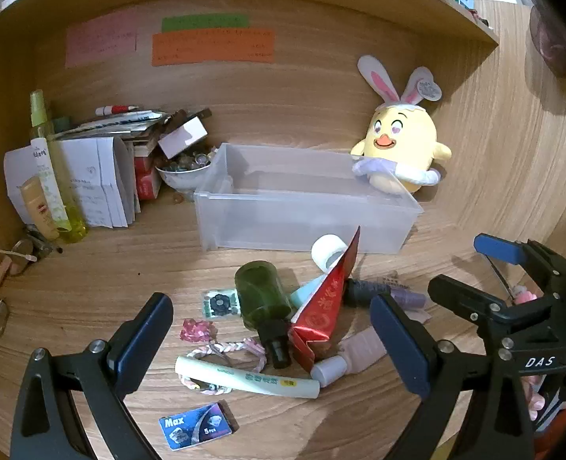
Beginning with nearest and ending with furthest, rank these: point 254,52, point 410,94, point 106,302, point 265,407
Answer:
point 265,407, point 106,302, point 254,52, point 410,94

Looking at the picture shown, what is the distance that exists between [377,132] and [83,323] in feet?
1.684

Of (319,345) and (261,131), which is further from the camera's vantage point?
(261,131)

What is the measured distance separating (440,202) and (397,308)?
17.16 inches

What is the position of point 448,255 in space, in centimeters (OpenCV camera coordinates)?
(25.2, 4.0, 30.6)

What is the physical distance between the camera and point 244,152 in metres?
0.361

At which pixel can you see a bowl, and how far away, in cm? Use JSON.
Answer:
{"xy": [185, 173], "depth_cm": 32.4}

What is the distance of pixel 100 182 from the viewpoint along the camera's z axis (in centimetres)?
23.7

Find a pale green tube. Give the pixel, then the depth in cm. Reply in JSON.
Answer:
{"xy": [248, 378], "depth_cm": 14.7}

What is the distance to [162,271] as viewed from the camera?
9.49 inches

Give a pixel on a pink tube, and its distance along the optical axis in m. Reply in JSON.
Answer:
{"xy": [354, 353], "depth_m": 0.179}

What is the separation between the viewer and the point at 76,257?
0.231m

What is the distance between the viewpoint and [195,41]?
0.953 feet

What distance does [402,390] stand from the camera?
0.156 metres

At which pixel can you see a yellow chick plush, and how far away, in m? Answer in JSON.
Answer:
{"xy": [402, 145], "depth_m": 0.360}

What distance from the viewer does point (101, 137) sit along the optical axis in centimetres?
21.3

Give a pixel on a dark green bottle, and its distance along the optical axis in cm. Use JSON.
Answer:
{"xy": [262, 295], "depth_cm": 19.0}

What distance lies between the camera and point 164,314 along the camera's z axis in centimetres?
9.2

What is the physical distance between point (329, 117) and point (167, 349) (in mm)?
462

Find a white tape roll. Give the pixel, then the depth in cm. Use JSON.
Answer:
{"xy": [327, 250], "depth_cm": 25.1}

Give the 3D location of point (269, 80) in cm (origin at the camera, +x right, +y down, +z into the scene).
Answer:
(-2.1, -26.4, 36.9)

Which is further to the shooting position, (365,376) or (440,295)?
(365,376)

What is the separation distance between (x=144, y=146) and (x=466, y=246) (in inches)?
20.82
